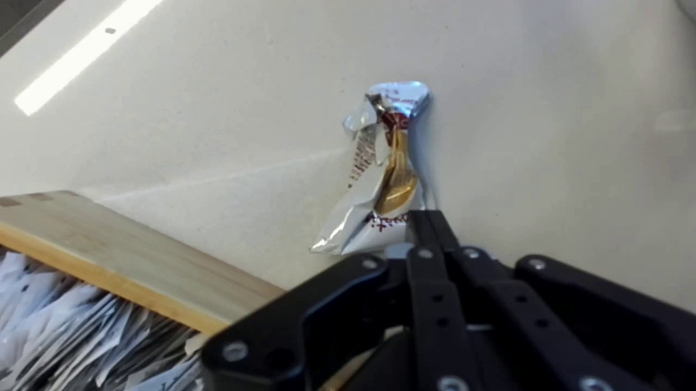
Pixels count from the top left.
Please report the distance between the lens and the spot at 454,188. Report lengths in millimeters. Just the number.

220

Estimate how far from the lens the spot at 376,191 is. Report lengths in millimeters. Just the number.

193

In this image, which is closer: the spot at 669,322 or the crumpled white foil packet located at 376,179?

spot at 669,322

Compared with the spot at 668,255, is the spot at 272,344 farther from the camera?

No

Is the spot at 261,88 less than 400 millimetres away from where the picture was taken?

Yes

Is distance camera to the spot at 154,244 smaller than 100 millimetres?

No

Find the real distance, not the image one, between the spot at 272,344 and the crumpled white foil packet located at 376,179. Report lengths in millimeters. Just the number.

119

Not the pixel distance, the real one: how far is the spot at 669,322 from the spot at 668,255? Report lengths in millimeters. Just the number.

174

